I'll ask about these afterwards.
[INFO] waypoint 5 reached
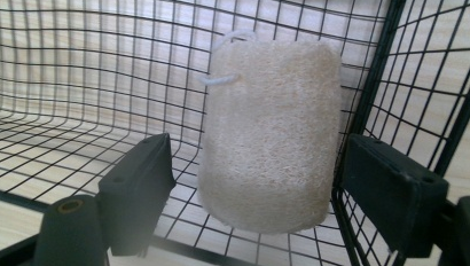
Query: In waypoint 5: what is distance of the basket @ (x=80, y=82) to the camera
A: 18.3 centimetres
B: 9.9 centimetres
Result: A: 18.3 centimetres
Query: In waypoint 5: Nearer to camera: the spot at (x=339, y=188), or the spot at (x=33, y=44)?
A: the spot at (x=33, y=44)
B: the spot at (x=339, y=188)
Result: B: the spot at (x=339, y=188)
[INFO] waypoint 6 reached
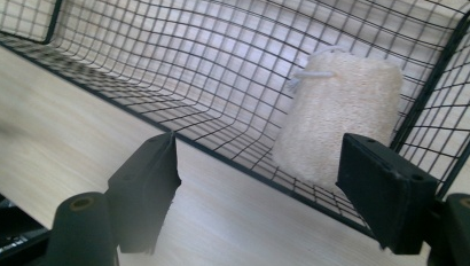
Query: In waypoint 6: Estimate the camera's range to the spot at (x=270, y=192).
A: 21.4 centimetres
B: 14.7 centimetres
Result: A: 21.4 centimetres
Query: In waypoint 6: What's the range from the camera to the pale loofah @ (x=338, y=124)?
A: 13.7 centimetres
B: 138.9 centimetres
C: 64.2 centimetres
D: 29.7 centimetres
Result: A: 13.7 centimetres
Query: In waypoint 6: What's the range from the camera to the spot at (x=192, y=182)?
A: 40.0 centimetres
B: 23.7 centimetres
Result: B: 23.7 centimetres
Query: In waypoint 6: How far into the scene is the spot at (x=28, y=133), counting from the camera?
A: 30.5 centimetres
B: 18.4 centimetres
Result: A: 30.5 centimetres
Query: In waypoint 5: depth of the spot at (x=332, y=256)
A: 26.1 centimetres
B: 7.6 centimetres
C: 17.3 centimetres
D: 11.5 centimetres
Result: C: 17.3 centimetres
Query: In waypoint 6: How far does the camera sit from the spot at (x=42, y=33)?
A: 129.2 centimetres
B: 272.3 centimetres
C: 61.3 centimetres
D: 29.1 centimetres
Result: D: 29.1 centimetres
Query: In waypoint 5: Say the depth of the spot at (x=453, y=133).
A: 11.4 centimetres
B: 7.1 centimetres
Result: B: 7.1 centimetres
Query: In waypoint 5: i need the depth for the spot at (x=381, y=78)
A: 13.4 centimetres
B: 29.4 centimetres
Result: A: 13.4 centimetres
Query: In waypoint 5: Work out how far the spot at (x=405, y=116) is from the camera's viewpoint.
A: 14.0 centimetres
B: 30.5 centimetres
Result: A: 14.0 centimetres
